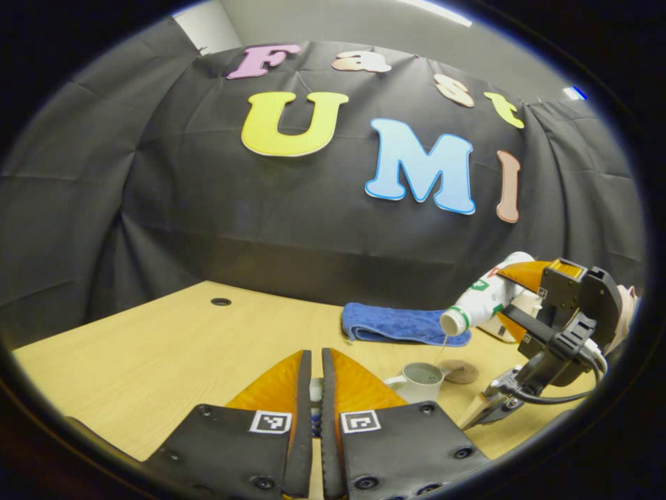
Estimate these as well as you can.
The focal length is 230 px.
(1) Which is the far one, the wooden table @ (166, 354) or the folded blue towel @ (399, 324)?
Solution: Farther: the folded blue towel
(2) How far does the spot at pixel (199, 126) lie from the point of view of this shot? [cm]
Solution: I'd say 57.7 centimetres.
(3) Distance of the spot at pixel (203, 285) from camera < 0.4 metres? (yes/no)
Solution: no
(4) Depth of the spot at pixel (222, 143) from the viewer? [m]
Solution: The camera is 0.601 metres from the spot at pixel (222, 143).
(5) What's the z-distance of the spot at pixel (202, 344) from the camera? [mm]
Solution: About 317 millimetres from the camera.
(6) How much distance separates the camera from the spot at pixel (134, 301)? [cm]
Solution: Close to 58.8 centimetres.
